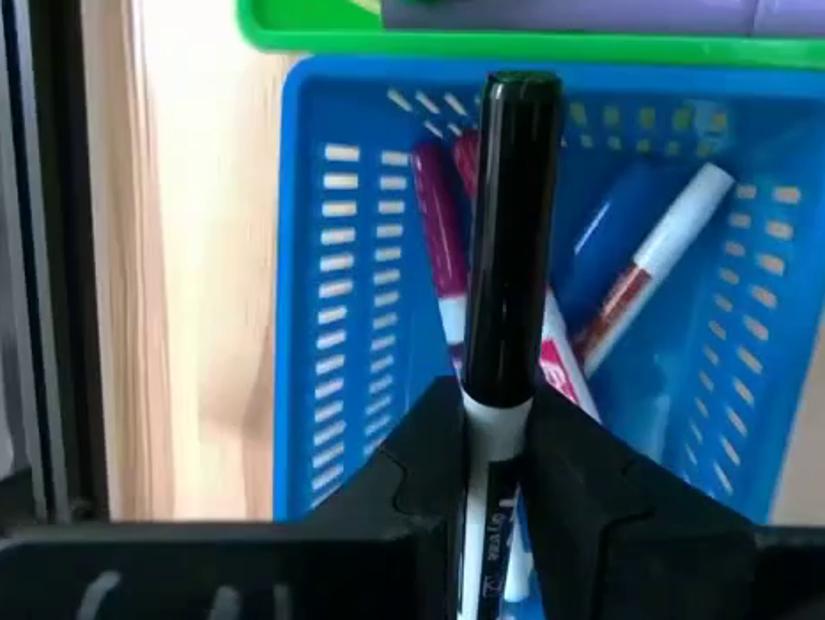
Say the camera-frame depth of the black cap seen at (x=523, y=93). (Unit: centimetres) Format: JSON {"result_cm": 6.7}
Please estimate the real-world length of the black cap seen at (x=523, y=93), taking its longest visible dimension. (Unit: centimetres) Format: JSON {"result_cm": 4.4}
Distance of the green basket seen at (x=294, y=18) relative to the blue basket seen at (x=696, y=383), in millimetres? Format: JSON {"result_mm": 137}
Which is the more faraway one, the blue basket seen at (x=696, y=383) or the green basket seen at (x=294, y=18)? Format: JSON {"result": "blue basket"}
